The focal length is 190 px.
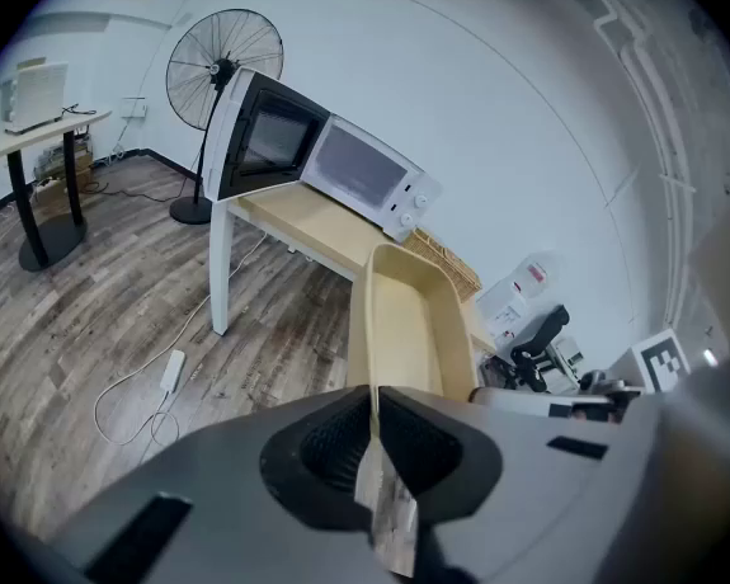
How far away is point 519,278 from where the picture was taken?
148.2 centimetres

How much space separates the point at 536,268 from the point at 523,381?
1.464m

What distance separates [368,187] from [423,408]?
709mm

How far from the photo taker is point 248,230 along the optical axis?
1.471m

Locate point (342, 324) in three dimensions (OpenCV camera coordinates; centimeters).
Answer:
(-16.7, 23.6, 137.9)

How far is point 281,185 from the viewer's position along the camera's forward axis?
0.532 metres

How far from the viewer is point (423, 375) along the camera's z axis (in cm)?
16.6

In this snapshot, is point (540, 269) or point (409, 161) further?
point (540, 269)

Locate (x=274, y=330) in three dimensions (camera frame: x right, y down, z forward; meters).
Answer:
(-0.525, 0.226, 1.055)

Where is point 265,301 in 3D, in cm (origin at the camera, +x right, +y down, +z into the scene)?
(-62.7, 6.1, 114.4)

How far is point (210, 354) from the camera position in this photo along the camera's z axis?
0.759 m

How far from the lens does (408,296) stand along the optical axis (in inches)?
8.18

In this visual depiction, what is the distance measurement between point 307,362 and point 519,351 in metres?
2.414

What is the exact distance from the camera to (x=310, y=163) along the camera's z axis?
0.586 metres

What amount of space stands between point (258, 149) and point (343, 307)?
124.0 cm

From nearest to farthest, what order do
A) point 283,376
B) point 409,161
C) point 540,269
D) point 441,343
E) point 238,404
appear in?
point 441,343 < point 409,161 < point 238,404 < point 283,376 < point 540,269

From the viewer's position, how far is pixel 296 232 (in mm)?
448

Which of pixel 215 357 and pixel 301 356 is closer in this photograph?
pixel 215 357

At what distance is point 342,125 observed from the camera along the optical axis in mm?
504

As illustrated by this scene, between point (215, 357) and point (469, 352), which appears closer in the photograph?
point (469, 352)

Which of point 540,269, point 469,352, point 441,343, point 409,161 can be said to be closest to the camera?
point 469,352

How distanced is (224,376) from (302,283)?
841mm

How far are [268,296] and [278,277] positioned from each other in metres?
0.208
